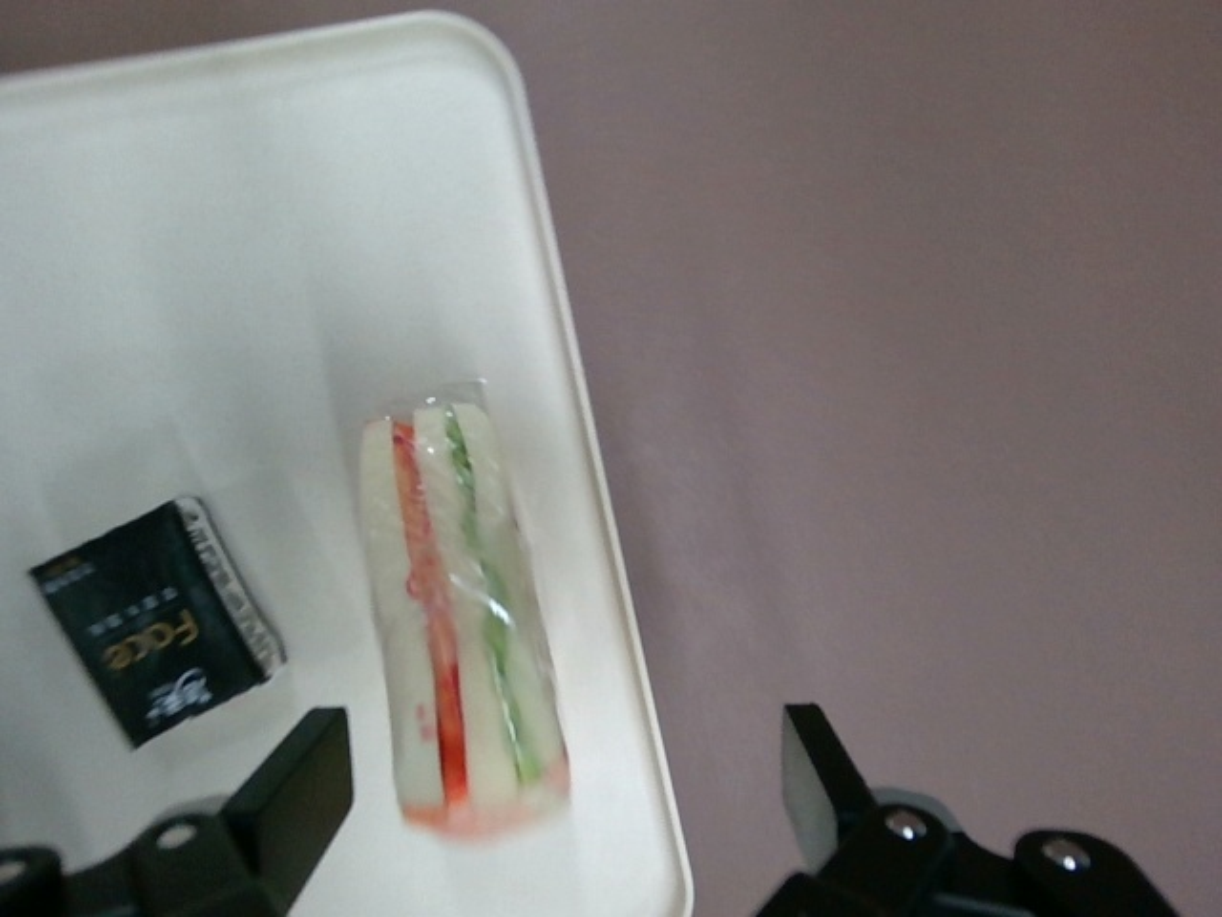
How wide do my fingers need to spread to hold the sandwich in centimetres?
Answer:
Approximately 4.8 cm.
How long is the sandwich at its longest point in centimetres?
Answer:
Approximately 13.1 cm.
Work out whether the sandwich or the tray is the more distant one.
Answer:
The tray.
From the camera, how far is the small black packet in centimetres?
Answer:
Approximately 25.1 cm.
